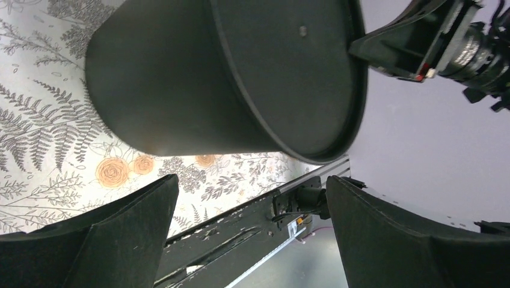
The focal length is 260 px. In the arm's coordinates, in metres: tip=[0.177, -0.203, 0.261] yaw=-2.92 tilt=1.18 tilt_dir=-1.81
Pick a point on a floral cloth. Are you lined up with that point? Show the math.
Floral cloth: pixel (71, 168)
Spot straight below the gripper: (104, 175)
Offset right in the image ≈ -0.035 m
Offset up in the image ≈ 0.009 m
Image right, in the arm's axes = (cos(yaw), sin(yaw)) = (cos(-2.92), sin(-2.92)) = (-0.976, -0.220)
Image up, in the arm's axes = (-sin(yaw), cos(yaw)) = (0.220, -0.976)
Move = offset right × image right + offset up × image up = -0.035 × (-0.976, -0.220) + 0.009 × (0.220, -0.976) = (0.036, -0.001) m
New position = tip + move = (0.177, -0.203) + (0.036, -0.001) = (0.213, -0.204) m
Length of the move = √(0.036² + (-0.001)²) = 0.036 m
Lined up (within 0.02 m)? 0.036 ≥ 0.02, so no
